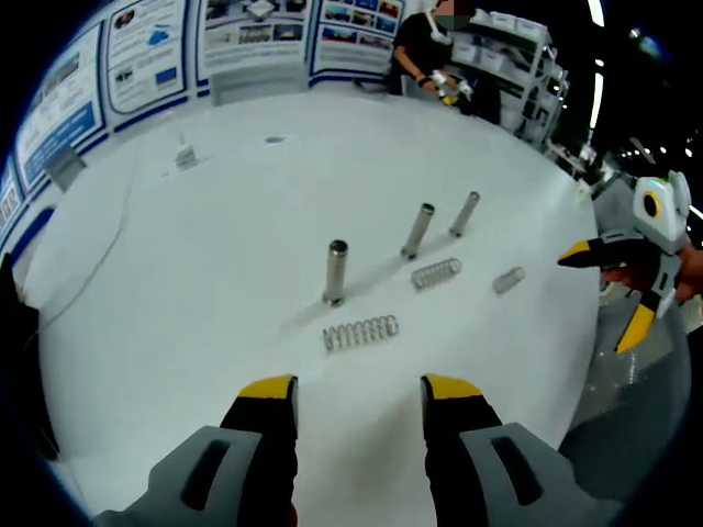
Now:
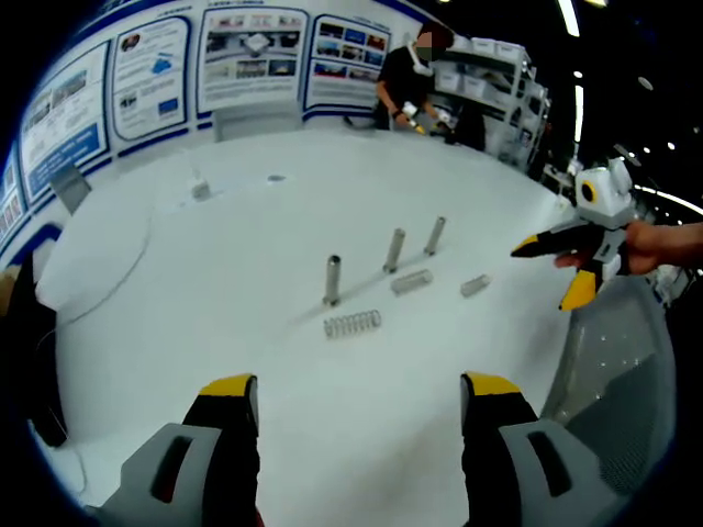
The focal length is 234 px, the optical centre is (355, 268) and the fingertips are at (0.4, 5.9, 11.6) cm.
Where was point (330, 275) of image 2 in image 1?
[332, 266]
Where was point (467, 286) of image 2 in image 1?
[500, 281]
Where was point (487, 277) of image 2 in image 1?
[521, 270]
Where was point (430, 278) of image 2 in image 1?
[458, 268]
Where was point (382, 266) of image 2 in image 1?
[400, 250]
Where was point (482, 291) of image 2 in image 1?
[516, 288]
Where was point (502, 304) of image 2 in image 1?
[537, 306]
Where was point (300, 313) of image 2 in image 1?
[292, 315]
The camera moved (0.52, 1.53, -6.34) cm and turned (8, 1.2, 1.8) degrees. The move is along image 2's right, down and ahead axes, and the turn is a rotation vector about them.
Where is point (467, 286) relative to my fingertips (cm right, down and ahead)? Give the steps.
In image 1: (500, 281)
Lens distortion: too large to triangulate
Estimated depth ≈ 26.8 cm
Right of the camera ≈ 14.0 cm
Down from the camera ≈ 2.1 cm
Offset = (right, down, depth) - fingertips = (14.0, 2.1, 26.8) - (0.4, 5.9, 11.6) = (13.6, -3.8, 15.2) cm
Between the fingers? no
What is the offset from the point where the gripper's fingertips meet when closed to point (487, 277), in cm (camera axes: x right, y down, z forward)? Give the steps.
In image 1: (521, 270)
Lens distortion: too large to triangulate
Estimated depth ≈ 28.5 cm
Right of the camera ≈ 18.1 cm
Down from the camera ≈ 1.2 cm
Offset = (right, down, depth) - fingertips = (18.1, 1.2, 28.5) - (0.4, 5.9, 11.6) = (17.7, -4.7, 16.9) cm
Between the fingers? no
